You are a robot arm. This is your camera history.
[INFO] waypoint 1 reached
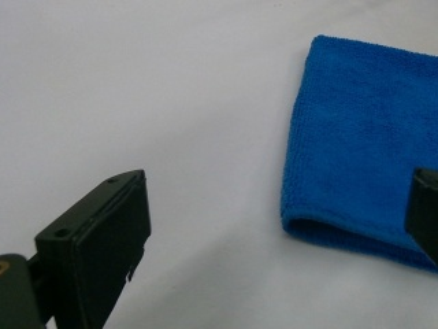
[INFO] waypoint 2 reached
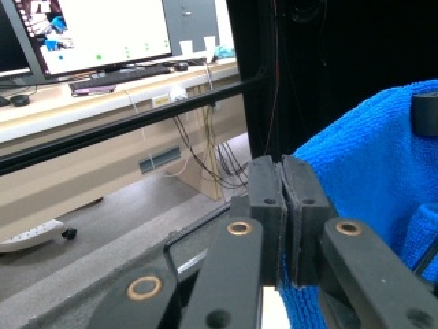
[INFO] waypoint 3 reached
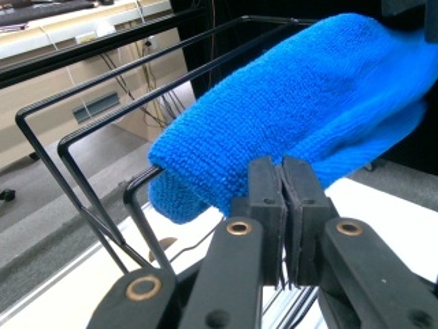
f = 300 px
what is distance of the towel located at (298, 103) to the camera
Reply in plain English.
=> As far as I can tell, the towel located at (298, 103) is 14.1 cm from the camera.
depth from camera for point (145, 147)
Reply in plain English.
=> From the viewpoint of this photo, point (145, 147) is 177.0 cm away.
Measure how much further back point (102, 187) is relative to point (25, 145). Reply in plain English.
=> Subtracting the depth of point (25, 145) from that of point (102, 187) gives 30.9 cm.
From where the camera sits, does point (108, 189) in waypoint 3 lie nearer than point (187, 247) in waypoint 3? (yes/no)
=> No.
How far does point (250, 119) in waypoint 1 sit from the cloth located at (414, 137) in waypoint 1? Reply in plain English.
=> A string stretched from the cloth located at (414, 137) in waypoint 1 to point (250, 119) in waypoint 1 would measure 9.9 cm.
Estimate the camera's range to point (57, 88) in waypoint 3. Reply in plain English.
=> The photo places point (57, 88) in waypoint 3 at a depth of 122.6 cm.
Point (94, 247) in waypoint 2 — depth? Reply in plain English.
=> The distance between the lens and point (94, 247) in waypoint 2 is 155.2 cm.
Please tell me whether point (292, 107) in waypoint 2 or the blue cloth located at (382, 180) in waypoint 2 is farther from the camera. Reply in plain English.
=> Of point (292, 107) in waypoint 2 and the blue cloth located at (382, 180) in waypoint 2, the more distant from the viewpoint is point (292, 107) in waypoint 2.
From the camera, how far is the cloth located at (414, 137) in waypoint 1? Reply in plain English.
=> The cloth located at (414, 137) in waypoint 1 has a depth from the camera of 16.6 cm.
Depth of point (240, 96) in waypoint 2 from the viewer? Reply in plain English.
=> Along the camera's viewing axis, point (240, 96) in waypoint 2 is 159.7 cm out.
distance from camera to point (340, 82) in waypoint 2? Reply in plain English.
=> As far as I can tell, point (340, 82) in waypoint 2 is 123.9 cm from the camera.
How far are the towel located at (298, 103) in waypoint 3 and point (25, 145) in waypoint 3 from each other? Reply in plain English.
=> The vector from the towel located at (298, 103) in waypoint 3 to point (25, 145) in waypoint 3 has a length of 134.9 cm.
